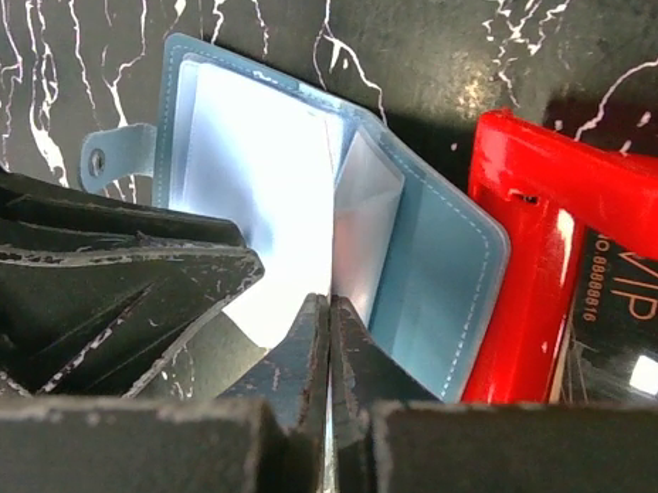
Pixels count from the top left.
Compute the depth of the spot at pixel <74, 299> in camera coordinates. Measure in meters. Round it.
The spot at pixel <74, 299> is at a depth of 0.16 m.

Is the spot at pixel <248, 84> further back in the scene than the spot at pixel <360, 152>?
Yes.

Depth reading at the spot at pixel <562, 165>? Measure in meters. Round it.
From the viewpoint of this photo, the spot at pixel <562, 165> is 0.09 m away.

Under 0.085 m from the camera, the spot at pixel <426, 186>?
No.

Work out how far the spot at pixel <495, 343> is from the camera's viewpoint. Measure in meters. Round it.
The photo places the spot at pixel <495, 343> at a depth of 0.13 m.

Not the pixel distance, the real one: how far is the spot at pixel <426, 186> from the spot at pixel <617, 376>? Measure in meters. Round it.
Going straight from the spot at pixel <426, 186> to the spot at pixel <617, 376> covers 0.07 m.

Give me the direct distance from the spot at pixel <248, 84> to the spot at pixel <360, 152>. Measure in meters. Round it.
In the real scene, the spot at pixel <248, 84> and the spot at pixel <360, 152> are separated by 0.06 m, point to point.

